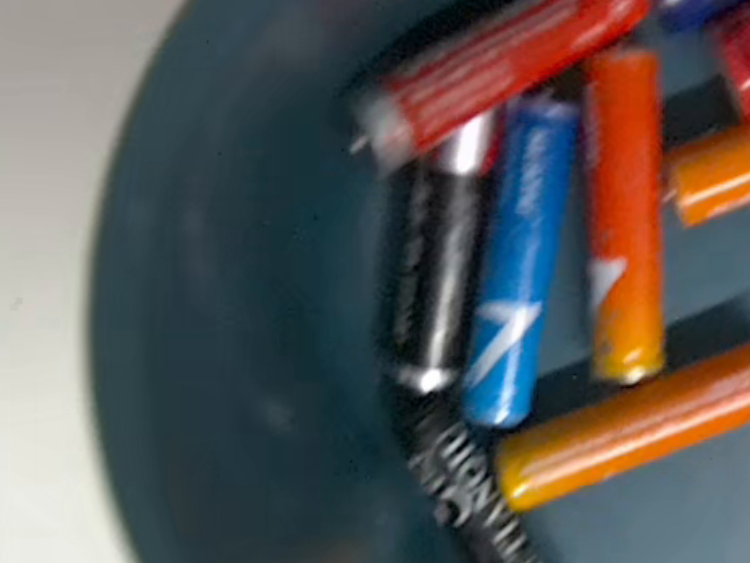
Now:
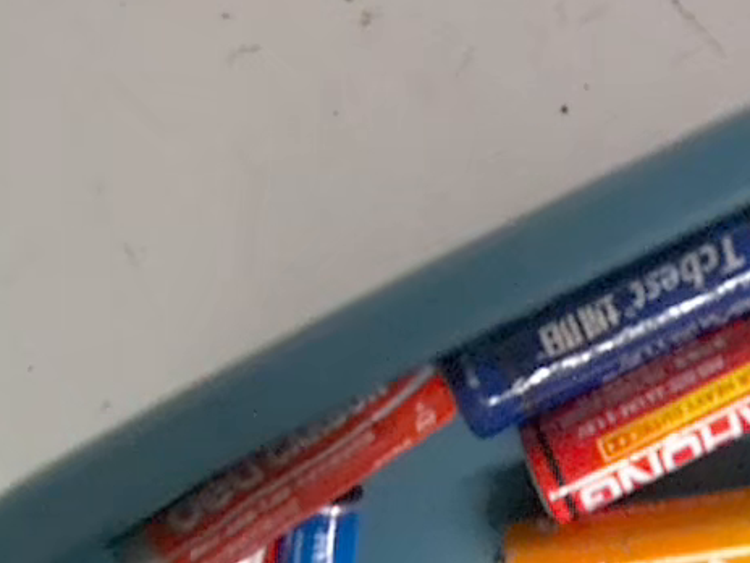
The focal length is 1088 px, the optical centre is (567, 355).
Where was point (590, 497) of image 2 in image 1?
out of view
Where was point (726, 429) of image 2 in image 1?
out of view
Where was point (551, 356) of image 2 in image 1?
out of view
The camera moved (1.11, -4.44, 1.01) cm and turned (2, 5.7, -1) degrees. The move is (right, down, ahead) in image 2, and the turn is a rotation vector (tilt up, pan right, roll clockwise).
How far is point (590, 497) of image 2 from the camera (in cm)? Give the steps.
Same point in image 1: out of view, so can't triangulate
Depth by eye ≈ 13.6 cm
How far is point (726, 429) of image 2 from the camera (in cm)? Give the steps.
Same point in image 1: out of view, so can't triangulate
Depth by eye ≈ 13.5 cm
